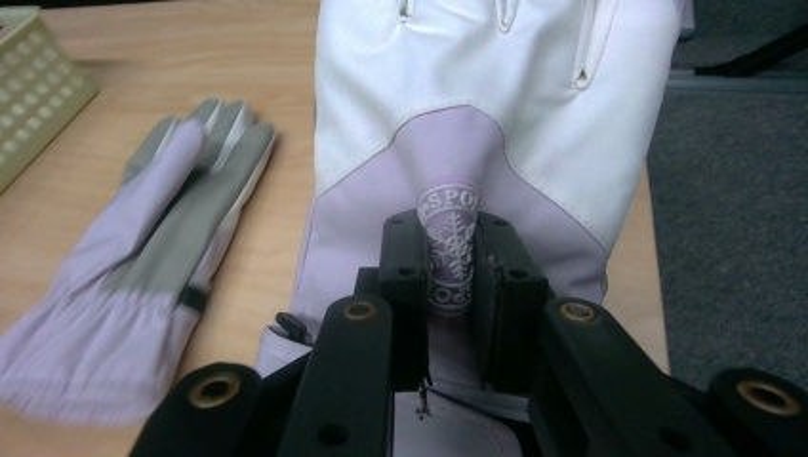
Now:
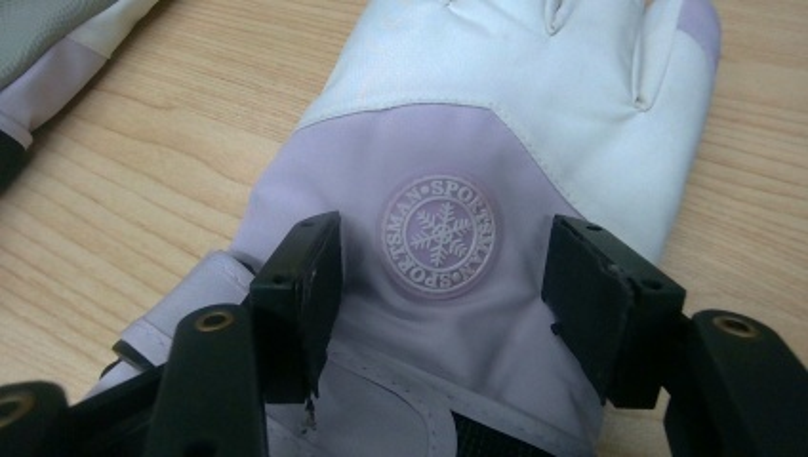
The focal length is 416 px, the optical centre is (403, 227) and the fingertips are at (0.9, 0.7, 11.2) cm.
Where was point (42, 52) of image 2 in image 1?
[210, 240]
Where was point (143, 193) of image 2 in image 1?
[276, 303]
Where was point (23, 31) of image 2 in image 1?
[199, 231]
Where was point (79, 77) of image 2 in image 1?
[224, 247]
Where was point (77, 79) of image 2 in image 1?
[223, 248]
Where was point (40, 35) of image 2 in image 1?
[207, 231]
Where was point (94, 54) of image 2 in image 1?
[229, 232]
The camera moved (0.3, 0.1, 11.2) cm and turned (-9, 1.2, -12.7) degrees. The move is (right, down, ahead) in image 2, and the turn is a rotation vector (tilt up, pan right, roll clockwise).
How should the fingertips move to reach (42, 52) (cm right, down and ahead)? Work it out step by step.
Match in image 1: (210, 240)
Lens distortion: small
Without the rotation = (210, 240) rotated by (9, -1.2, 12.7) degrees = (205, 130)
Shift in x = 205 − 42 = 163 px
Pixels from centre = 205 − 403 = -198 px
Depth = (focal length × move right − pixels from centre × move ahead) / shift = (416 × 0.3 − (-198) × 11.2) / 163 = (124.8 − (-2217.6)) / 163 = 2342.4 / 163 = 14.4 cm
Right of the camera = (x − centre x) × depth / focal length = (42 − 403) × 14.4 / 416 = -12.5 cm
Down from the camera = (y − centre y) × depth / focal length = (52 − 227) × 14.4 / 416 = -6.1 cm
From the fingertips = (right, down, depth) − fingertips = (-12.5, -6.1, 14.4) − (0.9, 0.7, 11.2) = (-13.4, -6.8, 3.2) cm
Would closing now pinch that exact spot? no
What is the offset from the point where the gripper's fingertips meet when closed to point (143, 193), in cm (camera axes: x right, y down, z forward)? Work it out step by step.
Match in image 1: (276, 303)
Lens distortion: small
Without the rotation = (276, 303) rotated by (9, -1.2, 12.7) degrees = (262, 207)
Shift in x = 262 − 143 = 119 px
Pixels from centre = 262 − 403 = -141 px
Depth = (focal length × move right − pixels from centre × move ahead) / shift = (416 × 0.3 − (-141) × 11.2) / 119 = (124.8 − (-1579.2)) / 119 = 1704 / 119 = 14.3 cm
Right of the camera = (x − centre x) × depth / focal length = (143 − 403) × 14.3 / 416 = -8.9 cm
Down from the camera = (y − centre y) × depth / focal length = (193 − 227) × 14.3 / 416 = -1.2 cm
From the fingertips = (right, down, depth) − fingertips = (-8.9, -1.2, 14.3) − (0.9, 0.7, 11.2) = (-9.8, -1.9, 3.1) cm
Would closing now pinch that exact spot? no
